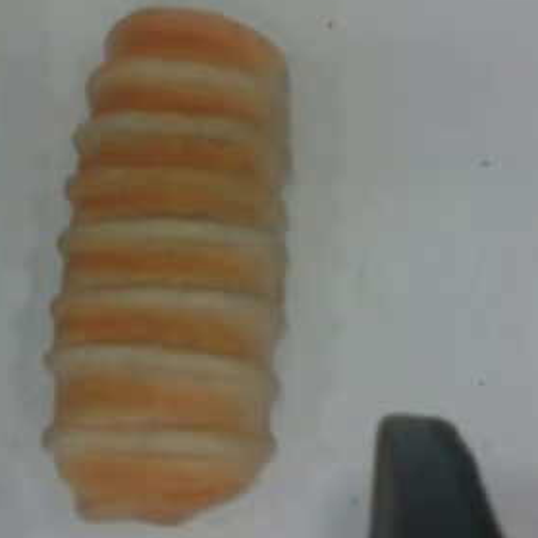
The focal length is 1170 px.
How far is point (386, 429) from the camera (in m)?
0.331
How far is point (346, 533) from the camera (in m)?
0.325
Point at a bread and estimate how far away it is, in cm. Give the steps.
Position in the image: (174, 263)
Endpoints: (148, 520), (196, 10)
Size in the image = √((196 - 148)² + (520 - 10)²) = 512 px
Real size ≈ 14.2 cm
Depth = focal length × real size / size in the image = 1170 × 14.2 / 512 = 32.4 cm
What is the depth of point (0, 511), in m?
0.334
